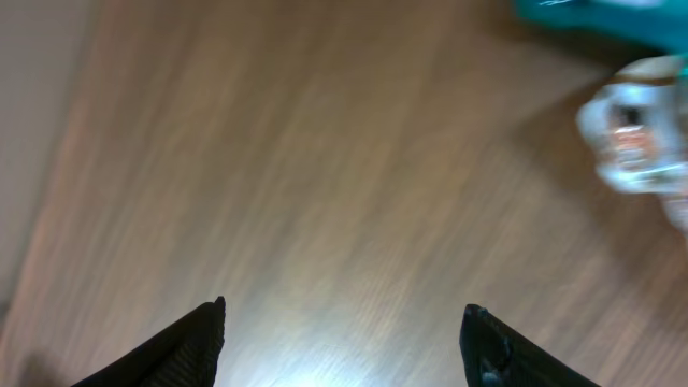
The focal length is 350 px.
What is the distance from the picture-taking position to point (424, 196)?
24.2 cm

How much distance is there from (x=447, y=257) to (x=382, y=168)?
7.7 cm

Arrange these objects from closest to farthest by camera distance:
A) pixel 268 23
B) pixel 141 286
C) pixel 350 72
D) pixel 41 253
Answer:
pixel 350 72 → pixel 268 23 → pixel 141 286 → pixel 41 253

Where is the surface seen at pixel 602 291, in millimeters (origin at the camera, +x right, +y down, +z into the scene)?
(157, 59, 206)

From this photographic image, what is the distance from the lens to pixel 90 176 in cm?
35.2

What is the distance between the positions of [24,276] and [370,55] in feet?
1.451

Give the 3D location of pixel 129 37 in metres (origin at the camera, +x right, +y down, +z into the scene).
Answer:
(-0.205, -0.151, 0.335)

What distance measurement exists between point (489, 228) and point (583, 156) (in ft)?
0.229

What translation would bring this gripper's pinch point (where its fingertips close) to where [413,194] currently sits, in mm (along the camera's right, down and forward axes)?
(51, -34, 149)

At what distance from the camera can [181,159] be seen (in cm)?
31.3

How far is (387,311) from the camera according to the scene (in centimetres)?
25.0

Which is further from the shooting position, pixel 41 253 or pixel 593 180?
pixel 41 253

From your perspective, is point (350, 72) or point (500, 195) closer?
point (500, 195)

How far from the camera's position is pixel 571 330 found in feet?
0.693

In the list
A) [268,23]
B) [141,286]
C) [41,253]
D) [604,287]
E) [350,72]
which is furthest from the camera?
[41,253]

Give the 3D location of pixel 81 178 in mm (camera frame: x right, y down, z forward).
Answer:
(-268, -14, 356)

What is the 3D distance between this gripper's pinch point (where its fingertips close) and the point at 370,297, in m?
0.166

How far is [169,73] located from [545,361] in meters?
0.351

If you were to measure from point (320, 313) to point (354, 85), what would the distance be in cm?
17.4

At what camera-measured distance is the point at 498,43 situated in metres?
0.226

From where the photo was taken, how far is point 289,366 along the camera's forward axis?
275 mm

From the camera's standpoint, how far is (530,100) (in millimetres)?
220

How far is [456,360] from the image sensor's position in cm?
23.4

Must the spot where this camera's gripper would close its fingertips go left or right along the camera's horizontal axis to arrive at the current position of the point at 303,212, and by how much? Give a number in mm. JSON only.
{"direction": "left", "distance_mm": 29}

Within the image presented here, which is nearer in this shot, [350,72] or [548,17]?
[548,17]

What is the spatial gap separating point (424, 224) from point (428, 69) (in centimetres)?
10.8

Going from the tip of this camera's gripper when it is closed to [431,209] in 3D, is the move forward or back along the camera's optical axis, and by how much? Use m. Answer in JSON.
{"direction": "forward", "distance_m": 0.145}
